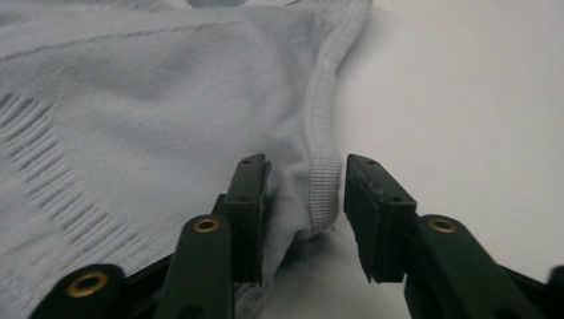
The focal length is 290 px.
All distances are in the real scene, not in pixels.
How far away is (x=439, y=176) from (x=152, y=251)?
131 millimetres

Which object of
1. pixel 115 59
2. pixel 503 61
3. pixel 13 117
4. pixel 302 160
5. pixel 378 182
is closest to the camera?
pixel 378 182

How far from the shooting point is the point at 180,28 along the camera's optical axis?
181 millimetres

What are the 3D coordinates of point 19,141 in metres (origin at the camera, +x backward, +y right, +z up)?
(-0.136, -0.124, 0.008)

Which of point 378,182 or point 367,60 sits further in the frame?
point 367,60

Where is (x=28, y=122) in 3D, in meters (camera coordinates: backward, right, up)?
(-0.144, -0.127, 0.018)

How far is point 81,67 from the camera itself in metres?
0.165

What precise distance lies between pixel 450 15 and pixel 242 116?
0.192 m

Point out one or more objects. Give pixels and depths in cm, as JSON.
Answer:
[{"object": "folded hem", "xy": [317, 180], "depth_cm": 11.0}]

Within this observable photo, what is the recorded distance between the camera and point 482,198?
13.4cm

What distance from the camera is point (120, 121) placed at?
5.78 inches

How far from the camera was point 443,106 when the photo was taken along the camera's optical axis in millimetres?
167

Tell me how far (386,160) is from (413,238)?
79 millimetres

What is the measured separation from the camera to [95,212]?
0.372 ft

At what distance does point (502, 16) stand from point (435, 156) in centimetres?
17.1

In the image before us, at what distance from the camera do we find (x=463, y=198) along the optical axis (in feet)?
0.437

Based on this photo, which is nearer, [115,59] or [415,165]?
[415,165]

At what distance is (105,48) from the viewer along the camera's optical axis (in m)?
0.170
